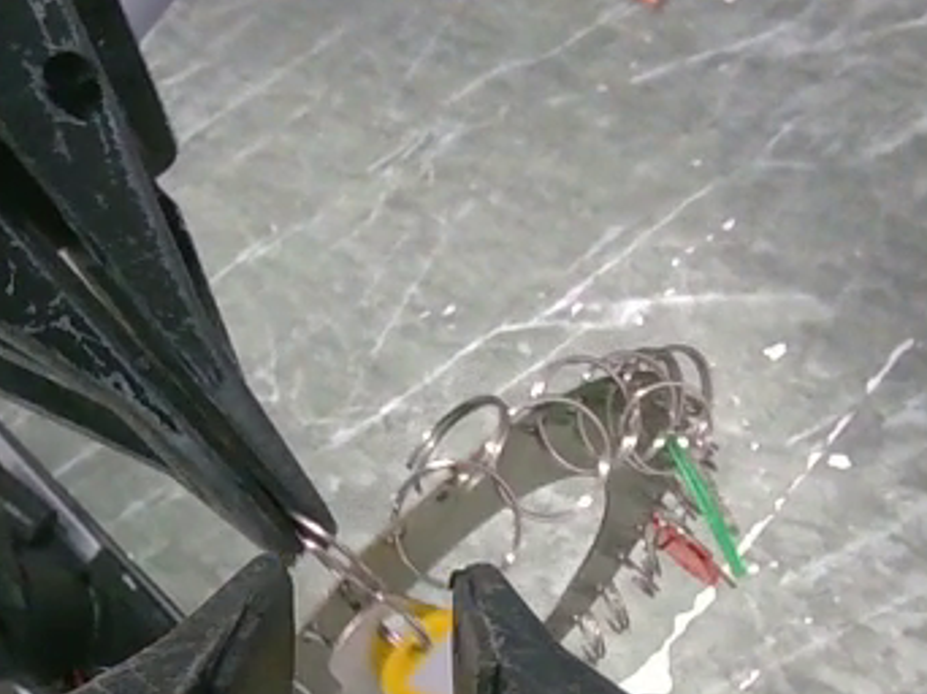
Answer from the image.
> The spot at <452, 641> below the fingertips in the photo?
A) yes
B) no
A
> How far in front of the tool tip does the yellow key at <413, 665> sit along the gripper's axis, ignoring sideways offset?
0.009 metres
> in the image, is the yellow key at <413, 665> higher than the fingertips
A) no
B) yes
A
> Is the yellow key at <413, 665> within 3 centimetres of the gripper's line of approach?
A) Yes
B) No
B
